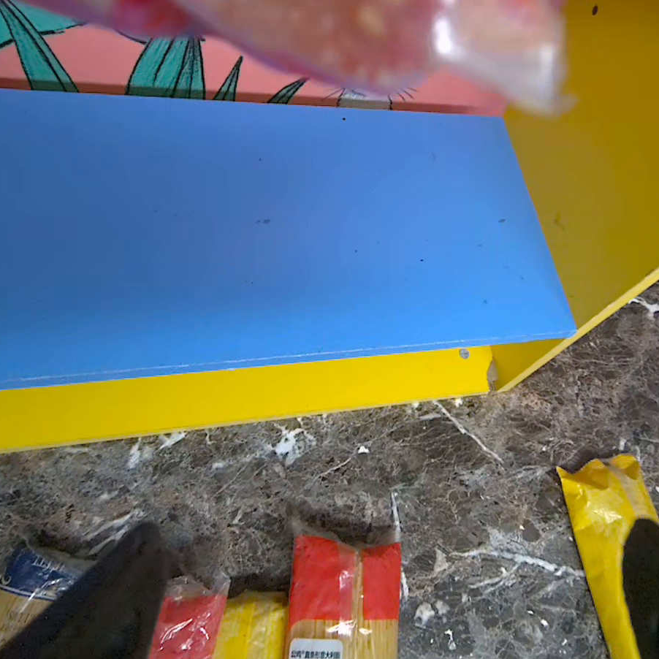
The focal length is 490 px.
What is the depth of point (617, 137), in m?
0.318
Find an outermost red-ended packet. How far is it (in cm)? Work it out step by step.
Pixel: (343, 598)
Edge pixels: (289, 626), (397, 628)
Apparent size = √((397 - 289)² + (628 - 626)²) = 108 px
Actual size ≈ 7.5 cm
Distance = focal length · actual size / apparent size = 490 · 7.5 / 108 = 34.0 cm
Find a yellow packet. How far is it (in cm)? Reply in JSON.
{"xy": [606, 494], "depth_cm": 42.6}
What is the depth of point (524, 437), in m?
0.466
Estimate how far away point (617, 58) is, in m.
0.316
